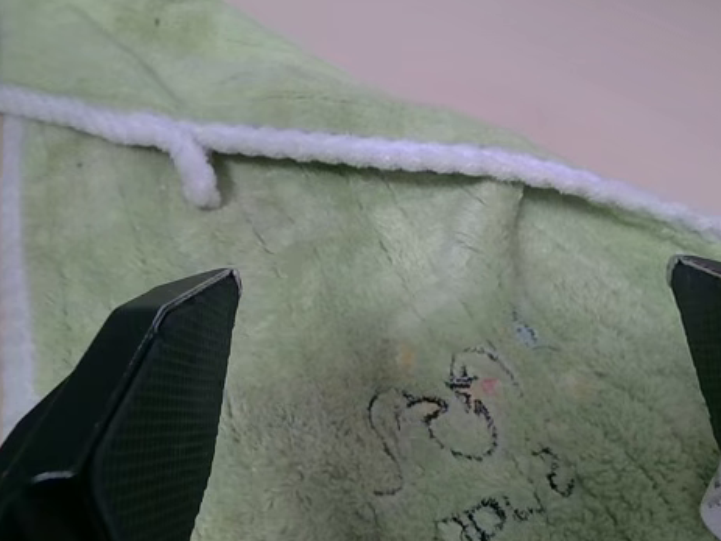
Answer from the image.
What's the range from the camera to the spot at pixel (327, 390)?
0.153 meters
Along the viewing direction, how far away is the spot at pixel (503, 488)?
0.134 meters
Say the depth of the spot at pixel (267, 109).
0.223 meters
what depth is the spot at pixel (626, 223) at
0.186 meters
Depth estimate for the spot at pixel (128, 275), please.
0.185 meters
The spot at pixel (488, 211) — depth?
0.193 meters
